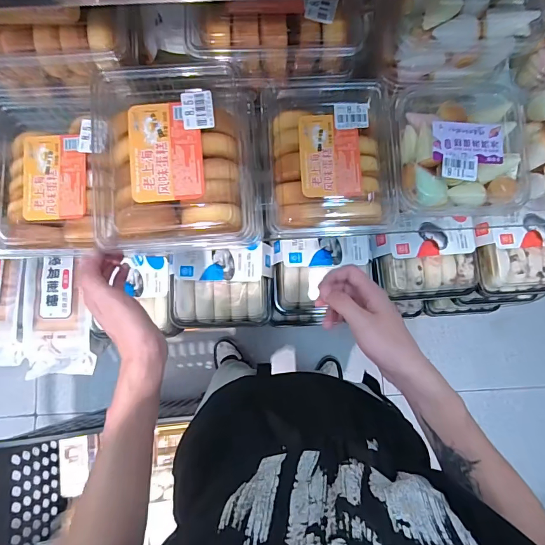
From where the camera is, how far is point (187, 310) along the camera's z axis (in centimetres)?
58.7

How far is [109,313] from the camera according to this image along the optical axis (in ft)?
1.12

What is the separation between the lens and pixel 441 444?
356 millimetres

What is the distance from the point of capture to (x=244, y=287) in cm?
58.3

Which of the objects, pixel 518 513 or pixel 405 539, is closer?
pixel 405 539

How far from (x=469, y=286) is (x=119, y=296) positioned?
1.664 ft

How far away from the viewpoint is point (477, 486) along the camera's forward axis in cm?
34.3

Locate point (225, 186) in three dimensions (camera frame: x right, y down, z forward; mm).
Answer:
(-46, -84, 377)

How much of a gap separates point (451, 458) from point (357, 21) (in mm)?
546

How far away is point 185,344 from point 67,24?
3.418 ft

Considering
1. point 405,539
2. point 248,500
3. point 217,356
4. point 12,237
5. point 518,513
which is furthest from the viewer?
point 217,356

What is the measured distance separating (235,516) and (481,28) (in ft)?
1.66

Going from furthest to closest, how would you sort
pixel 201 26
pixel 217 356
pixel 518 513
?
pixel 217 356
pixel 201 26
pixel 518 513

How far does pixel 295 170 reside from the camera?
0.45 metres

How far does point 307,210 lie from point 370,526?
12.18 inches

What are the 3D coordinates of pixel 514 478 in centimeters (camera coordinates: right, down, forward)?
(21.8, 18.6, 34.8)

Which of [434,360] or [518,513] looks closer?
[518,513]

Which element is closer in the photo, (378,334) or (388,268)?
(378,334)

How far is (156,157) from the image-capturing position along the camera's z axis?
0.37m

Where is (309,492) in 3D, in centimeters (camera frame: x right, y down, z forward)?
(3.0, 18.3, 32.1)

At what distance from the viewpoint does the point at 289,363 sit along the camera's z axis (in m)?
1.32

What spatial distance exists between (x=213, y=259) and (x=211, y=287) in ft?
0.14

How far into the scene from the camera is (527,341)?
52.81 inches
